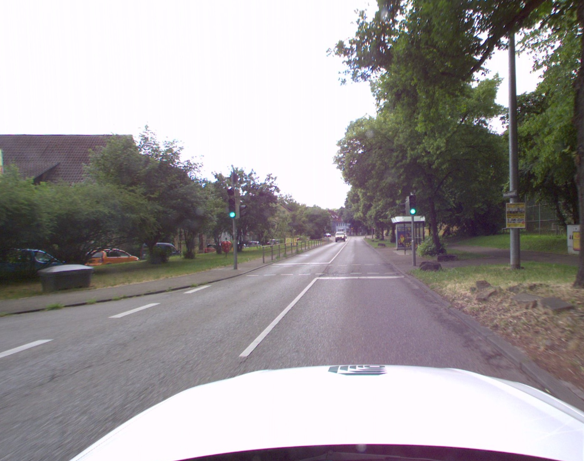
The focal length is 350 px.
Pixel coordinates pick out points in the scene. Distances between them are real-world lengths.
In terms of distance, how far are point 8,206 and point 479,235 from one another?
3941 centimetres

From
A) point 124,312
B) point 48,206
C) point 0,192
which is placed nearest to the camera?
point 124,312

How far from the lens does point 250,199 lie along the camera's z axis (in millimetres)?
30444

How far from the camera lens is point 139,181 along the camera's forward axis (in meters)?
19.3

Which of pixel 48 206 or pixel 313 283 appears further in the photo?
pixel 48 206

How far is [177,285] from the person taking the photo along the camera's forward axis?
476 inches

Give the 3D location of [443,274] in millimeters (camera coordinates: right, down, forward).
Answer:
(4902, 1388, 10481)

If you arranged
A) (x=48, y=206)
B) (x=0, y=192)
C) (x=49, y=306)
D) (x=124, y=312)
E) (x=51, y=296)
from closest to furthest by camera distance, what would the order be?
(x=124, y=312), (x=49, y=306), (x=51, y=296), (x=0, y=192), (x=48, y=206)

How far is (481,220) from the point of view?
1396 inches

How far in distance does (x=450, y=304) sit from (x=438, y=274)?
15.1 feet

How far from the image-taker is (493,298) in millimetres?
5799

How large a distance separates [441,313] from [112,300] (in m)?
8.31

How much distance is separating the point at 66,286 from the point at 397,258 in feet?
52.5

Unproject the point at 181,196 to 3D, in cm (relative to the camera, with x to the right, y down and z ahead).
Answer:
(-573, -179, 2018)

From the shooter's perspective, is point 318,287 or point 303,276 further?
point 303,276

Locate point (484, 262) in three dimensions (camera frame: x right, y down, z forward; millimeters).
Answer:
(8700, 1412, 14429)

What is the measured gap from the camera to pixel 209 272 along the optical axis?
16.1 meters

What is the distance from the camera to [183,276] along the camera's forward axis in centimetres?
1477

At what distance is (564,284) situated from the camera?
17.1 feet

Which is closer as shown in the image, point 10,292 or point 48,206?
point 10,292

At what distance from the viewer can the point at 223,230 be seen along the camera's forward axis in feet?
89.4

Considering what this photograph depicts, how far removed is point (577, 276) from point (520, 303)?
1.07m

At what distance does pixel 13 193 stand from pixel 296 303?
859 centimetres
